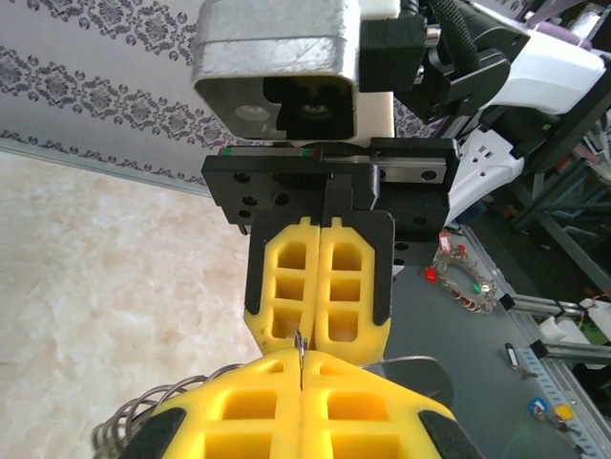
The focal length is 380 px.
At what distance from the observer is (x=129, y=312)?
43.4cm

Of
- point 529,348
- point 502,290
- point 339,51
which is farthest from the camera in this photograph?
point 502,290

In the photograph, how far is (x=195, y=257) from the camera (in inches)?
21.00

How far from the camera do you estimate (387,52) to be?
0.308 feet

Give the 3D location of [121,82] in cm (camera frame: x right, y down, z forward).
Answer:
(-27.3, -23.0, 57.3)

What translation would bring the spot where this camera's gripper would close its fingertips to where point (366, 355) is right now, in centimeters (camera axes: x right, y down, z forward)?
(2.1, 0.6, 3.1)

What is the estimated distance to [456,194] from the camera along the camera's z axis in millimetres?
421

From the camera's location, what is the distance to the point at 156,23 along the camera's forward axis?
526 mm

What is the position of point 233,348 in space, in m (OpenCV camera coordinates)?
(-0.080, 0.141, 0.457)

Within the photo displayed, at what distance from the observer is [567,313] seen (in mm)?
868

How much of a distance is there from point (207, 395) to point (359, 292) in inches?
2.89

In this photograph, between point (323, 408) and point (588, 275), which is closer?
point (323, 408)

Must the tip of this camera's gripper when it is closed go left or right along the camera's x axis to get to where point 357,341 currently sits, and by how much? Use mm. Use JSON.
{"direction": "right", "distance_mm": 19}

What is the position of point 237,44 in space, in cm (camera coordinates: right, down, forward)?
(-1.5, -4.5, 9.0)

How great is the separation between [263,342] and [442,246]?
31.03 inches

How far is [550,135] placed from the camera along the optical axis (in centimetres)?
38.8

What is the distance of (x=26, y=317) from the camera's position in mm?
381

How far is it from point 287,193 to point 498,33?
0.184 meters

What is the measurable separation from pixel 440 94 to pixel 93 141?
1.983 ft

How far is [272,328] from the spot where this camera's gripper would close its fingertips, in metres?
0.038

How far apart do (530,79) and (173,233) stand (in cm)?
46.3

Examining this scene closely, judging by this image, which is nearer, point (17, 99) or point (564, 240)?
point (17, 99)

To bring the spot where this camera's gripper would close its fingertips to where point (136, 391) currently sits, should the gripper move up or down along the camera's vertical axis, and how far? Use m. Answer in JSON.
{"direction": "down", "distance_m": 0.126}

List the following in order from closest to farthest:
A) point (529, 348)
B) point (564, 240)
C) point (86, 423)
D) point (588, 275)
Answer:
point (86, 423) → point (529, 348) → point (588, 275) → point (564, 240)

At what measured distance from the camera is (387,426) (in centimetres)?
6.0

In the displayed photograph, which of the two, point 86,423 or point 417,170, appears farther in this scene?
point 86,423

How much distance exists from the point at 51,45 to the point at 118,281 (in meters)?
0.353
